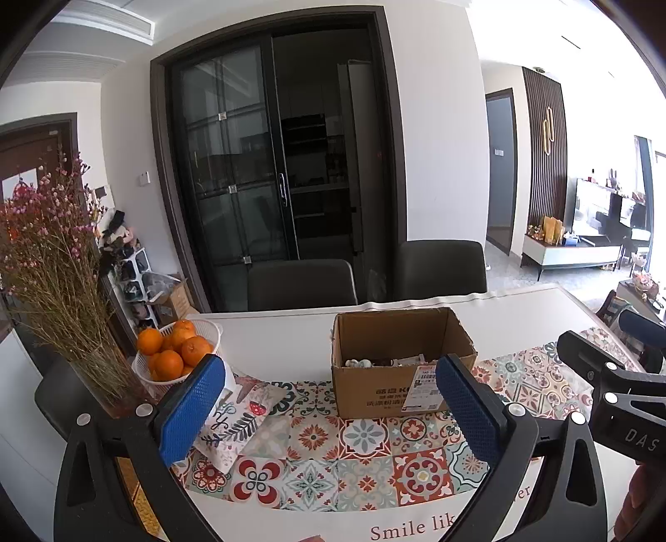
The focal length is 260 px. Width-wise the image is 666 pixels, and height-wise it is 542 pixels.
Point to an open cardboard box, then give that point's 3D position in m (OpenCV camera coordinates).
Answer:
[387,390], at (0.096, 0.177, 0.393)

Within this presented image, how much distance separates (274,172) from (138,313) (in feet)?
4.85

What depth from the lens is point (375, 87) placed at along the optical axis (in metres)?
1.31

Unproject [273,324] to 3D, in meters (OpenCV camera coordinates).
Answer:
(-0.172, 0.123, 0.754)

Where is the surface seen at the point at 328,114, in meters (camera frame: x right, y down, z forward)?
(-0.011, -1.134, 1.448)

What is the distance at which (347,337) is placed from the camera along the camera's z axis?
52.7 centimetres

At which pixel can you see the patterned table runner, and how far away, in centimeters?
[316, 438], 41.5 centimeters

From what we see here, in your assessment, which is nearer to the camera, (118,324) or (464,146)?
(464,146)

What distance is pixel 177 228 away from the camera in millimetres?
1543

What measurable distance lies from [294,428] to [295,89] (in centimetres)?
183.5

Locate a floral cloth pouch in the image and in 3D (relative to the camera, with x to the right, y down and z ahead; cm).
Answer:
(237, 421), at (-16.9, 25.2, 39.7)

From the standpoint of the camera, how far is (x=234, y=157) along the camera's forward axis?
56.18 inches

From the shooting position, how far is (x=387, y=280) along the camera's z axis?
1.96m

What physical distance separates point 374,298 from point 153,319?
178.7cm

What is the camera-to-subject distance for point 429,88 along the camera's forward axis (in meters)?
1.10

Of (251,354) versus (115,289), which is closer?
(251,354)

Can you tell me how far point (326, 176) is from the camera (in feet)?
5.47

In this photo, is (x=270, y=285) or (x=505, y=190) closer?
(x=270, y=285)

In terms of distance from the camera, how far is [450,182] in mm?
1384

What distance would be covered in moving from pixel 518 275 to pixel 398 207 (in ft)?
6.16
